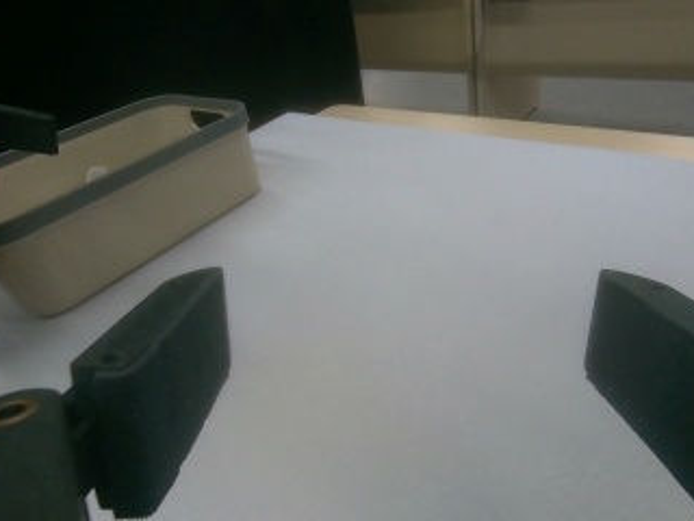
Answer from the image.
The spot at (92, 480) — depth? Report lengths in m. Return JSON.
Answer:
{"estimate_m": 0.06}
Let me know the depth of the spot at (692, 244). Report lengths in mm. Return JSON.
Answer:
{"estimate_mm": 318}
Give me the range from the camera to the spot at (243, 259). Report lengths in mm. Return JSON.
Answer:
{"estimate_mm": 409}
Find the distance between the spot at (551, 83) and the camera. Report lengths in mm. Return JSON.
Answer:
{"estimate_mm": 2448}
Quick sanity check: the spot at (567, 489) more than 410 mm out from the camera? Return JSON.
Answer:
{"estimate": false}
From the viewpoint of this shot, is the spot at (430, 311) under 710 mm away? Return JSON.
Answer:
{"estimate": true}
